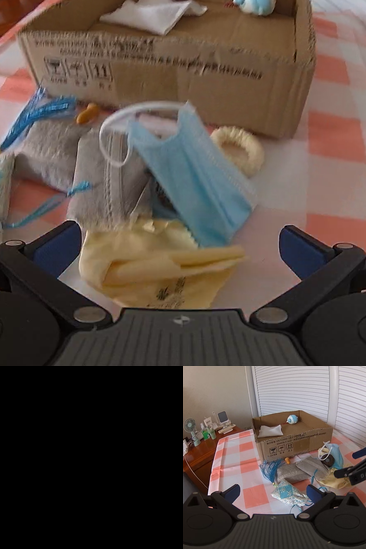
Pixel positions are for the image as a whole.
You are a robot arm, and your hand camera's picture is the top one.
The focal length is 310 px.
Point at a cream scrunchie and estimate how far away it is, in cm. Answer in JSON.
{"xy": [239, 150], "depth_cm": 24.4}
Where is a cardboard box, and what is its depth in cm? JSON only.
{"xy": [175, 69], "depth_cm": 22.3}
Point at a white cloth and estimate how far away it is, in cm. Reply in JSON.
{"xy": [155, 11], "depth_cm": 33.1}
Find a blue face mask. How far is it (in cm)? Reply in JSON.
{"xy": [192, 173], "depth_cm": 15.8}
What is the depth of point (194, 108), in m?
0.247
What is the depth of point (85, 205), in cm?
19.2
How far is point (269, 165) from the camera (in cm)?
23.5
